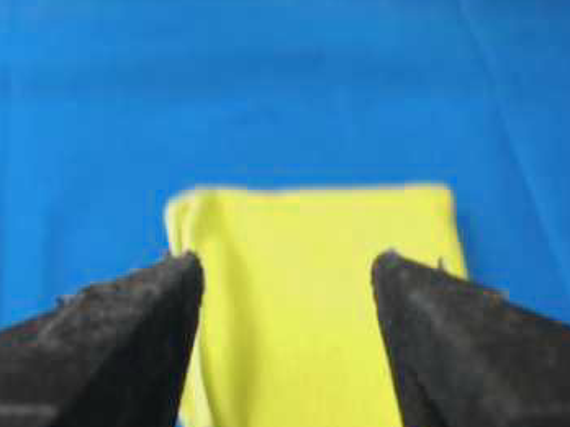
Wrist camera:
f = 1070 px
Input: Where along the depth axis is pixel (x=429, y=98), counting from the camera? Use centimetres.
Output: 62.0 cm.
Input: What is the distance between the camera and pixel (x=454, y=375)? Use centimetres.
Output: 10.8 cm.
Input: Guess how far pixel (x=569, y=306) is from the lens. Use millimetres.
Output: 513 mm.
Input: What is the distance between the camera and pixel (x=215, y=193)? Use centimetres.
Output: 53.1 cm.
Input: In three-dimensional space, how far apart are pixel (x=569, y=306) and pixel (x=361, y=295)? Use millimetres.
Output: 102 mm.
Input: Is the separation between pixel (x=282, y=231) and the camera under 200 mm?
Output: No.
